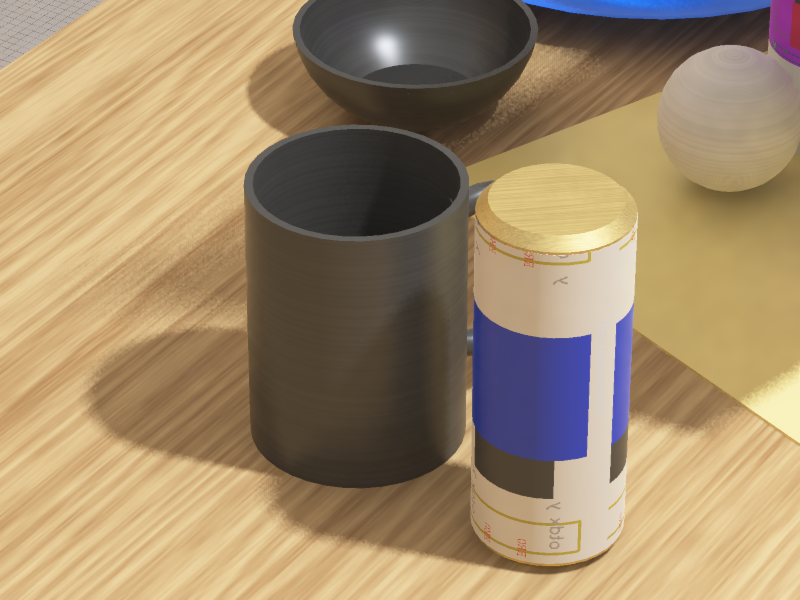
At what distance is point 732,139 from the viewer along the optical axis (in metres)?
1.36

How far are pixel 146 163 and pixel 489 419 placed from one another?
300 millimetres

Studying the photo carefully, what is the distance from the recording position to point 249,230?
120.0cm

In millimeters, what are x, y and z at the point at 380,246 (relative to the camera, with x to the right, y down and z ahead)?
(-7, -18, 1173)

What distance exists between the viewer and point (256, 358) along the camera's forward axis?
4.017ft

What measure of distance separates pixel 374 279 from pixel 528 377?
7.1 centimetres

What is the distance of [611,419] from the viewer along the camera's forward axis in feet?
3.81

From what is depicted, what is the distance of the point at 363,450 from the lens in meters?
1.22

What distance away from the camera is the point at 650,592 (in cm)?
117.7

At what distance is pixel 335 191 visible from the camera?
1.25 m

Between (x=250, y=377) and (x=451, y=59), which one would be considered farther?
(x=451, y=59)

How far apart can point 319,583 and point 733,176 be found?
284mm

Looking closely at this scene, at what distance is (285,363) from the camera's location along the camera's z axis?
120.9 centimetres

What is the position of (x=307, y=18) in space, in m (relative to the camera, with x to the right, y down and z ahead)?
(-0.038, -0.117, 1.448)

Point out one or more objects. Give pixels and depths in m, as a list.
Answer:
- bowl [415,56]: 1.476 m
- ball [729,118]: 1.356 m

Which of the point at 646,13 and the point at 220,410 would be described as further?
the point at 646,13

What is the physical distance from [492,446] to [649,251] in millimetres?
212

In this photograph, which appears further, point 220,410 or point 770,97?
point 770,97
